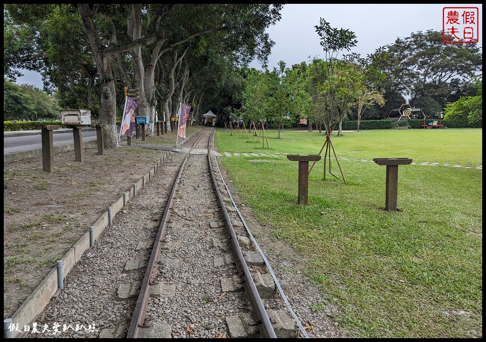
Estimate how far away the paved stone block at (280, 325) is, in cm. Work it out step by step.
Edge pixels: (267, 310), (297, 337)
Physical size ≈ 32.9 cm
Size in pixels = √((297 - 267)² + (337 - 310)²) = 40 px
Focal length ≈ 320 px
Depth = focal length · physical size / size in pixels = 320 · 32.9 / 40 = 263.2 cm
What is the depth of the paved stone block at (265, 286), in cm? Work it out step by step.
Edge pixels: (265, 273), (265, 298)
Physical size ≈ 24.6 cm
Size in pixels = 298 - 273 = 25 px
Depth = focal length · physical size / size in pixels = 320 · 24.6 / 25 = 314.9 cm
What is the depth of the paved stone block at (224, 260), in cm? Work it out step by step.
Edge pixels: (213, 262), (234, 258)
Physical size ≈ 25.3 cm
Size in pixels = √((234 - 213)² + (262 - 258)²) = 21 px
Depth = focal length · physical size / size in pixels = 320 · 25.3 / 21 = 385.5 cm
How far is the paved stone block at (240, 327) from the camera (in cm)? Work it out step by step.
Edge pixels: (226, 325), (257, 325)
Physical size ≈ 25.1 cm
Size in pixels = 257 - 226 = 31 px
Depth = focal length · physical size / size in pixels = 320 · 25.1 / 31 = 259.1 cm
